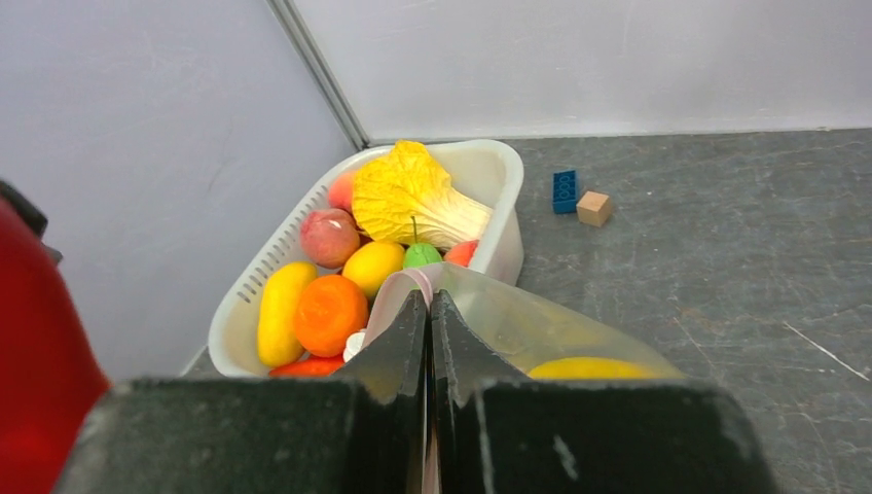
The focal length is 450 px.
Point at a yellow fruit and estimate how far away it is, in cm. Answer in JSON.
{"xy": [280, 349], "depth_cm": 48.1}
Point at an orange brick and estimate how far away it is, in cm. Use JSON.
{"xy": [594, 205], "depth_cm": 54.6}
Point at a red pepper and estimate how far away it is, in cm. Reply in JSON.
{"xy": [313, 364], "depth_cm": 46.4}
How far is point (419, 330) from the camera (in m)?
0.10
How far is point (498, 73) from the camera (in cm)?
71.7
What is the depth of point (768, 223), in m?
0.47
